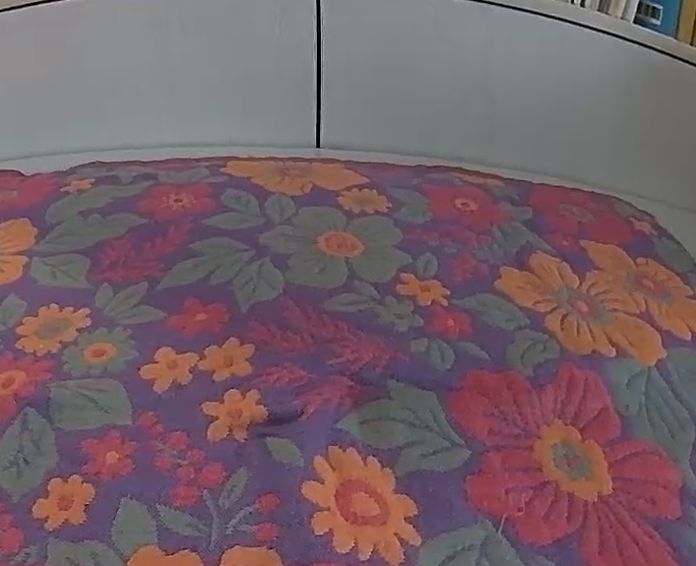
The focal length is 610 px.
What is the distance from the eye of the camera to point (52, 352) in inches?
11.16

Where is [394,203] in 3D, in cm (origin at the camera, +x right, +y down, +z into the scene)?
(3.8, -6.3, 47.4)

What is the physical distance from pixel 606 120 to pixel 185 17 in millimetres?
429

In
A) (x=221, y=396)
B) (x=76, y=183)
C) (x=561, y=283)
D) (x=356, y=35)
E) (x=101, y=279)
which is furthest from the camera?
(x=356, y=35)

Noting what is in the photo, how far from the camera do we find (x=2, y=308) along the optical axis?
0.315m

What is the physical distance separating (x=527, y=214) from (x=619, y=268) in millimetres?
89

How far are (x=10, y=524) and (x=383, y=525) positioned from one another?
14.6 cm

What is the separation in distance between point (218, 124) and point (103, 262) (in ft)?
0.903

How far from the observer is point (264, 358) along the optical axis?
0.956ft

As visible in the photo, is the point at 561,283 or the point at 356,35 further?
the point at 356,35

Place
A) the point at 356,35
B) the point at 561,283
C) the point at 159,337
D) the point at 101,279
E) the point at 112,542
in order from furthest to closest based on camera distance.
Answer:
the point at 356,35
the point at 561,283
the point at 101,279
the point at 159,337
the point at 112,542

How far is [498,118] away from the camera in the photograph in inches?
23.82

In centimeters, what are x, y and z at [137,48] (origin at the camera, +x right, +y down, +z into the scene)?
(-18.5, -24.2, 54.4)

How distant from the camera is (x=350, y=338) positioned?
1.032 feet

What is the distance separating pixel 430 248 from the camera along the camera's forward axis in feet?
1.367

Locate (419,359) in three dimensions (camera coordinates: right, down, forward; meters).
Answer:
(0.037, 0.037, 0.306)

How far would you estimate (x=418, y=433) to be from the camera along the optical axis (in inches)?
10.30

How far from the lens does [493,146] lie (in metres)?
0.621

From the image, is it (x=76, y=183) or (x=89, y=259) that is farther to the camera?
(x=76, y=183)

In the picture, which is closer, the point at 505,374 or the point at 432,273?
the point at 505,374

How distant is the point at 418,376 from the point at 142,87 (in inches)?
16.97

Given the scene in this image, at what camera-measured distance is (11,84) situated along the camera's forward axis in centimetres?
54.1

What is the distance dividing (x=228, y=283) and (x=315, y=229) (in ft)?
0.305
